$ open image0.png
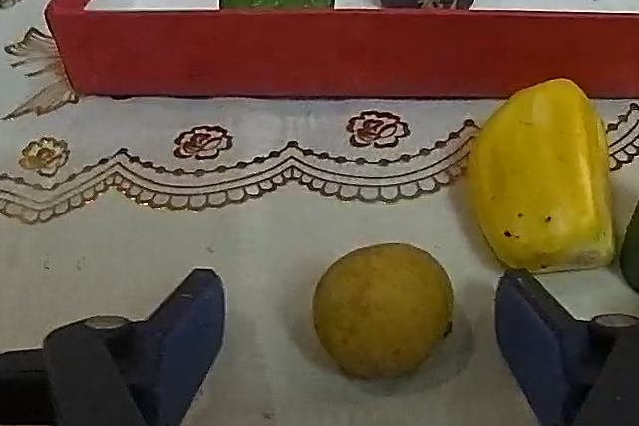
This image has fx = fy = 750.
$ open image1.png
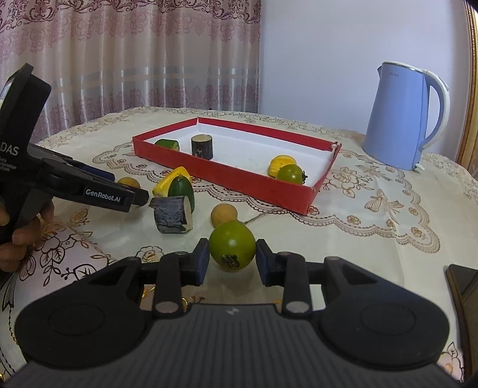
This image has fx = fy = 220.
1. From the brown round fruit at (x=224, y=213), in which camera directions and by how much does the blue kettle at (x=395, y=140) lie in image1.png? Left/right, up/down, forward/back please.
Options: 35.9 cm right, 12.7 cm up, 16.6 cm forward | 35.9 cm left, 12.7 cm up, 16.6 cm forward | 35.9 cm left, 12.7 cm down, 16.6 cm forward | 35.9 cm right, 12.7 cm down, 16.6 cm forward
35.9 cm right, 12.7 cm up, 16.6 cm forward
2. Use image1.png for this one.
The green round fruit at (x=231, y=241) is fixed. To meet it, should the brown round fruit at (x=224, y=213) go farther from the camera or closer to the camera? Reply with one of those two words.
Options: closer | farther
closer
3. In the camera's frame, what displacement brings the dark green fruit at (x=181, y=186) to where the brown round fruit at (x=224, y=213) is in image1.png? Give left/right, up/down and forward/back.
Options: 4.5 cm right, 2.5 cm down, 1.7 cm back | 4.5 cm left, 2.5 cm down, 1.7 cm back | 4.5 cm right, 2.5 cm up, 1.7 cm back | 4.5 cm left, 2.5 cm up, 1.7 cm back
4.5 cm right, 2.5 cm down, 1.7 cm back
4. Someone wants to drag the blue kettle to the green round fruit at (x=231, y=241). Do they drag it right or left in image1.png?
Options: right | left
left
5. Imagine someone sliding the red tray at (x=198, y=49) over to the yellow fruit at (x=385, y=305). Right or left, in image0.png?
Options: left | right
right
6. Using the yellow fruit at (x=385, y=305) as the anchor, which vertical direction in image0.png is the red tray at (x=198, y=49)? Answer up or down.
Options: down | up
up
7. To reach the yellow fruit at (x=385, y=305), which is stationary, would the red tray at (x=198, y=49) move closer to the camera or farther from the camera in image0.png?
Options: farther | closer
closer
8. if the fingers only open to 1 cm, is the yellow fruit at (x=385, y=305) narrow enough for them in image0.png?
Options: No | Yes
No
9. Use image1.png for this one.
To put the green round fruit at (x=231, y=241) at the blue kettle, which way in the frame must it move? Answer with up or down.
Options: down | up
up
